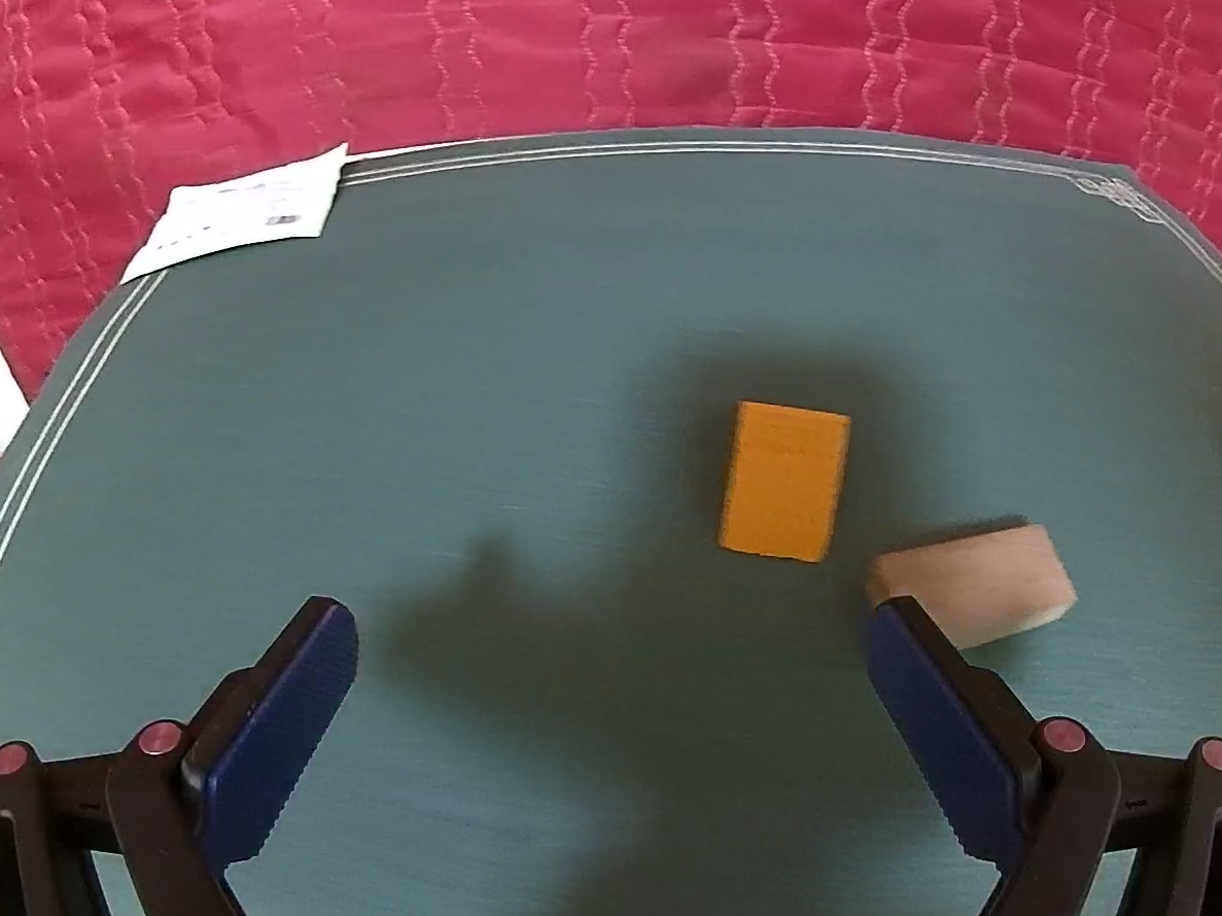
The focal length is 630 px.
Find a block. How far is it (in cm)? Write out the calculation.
Location: (786, 450)
Edges: (773, 556), (795, 408)
Size in pixels = sqrt((795 - 773)**2 + (556 - 408)**2) = 150 px
True size ~ 4.2 cm
Distance from the camera = focal length * true size / size in pixels = 630 * 4.2 / 150 = 17.6 cm
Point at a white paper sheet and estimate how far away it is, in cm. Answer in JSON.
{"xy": [277, 204], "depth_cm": 33.8}
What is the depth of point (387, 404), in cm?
22.1
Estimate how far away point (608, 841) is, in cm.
12.0
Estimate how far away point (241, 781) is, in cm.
6.2
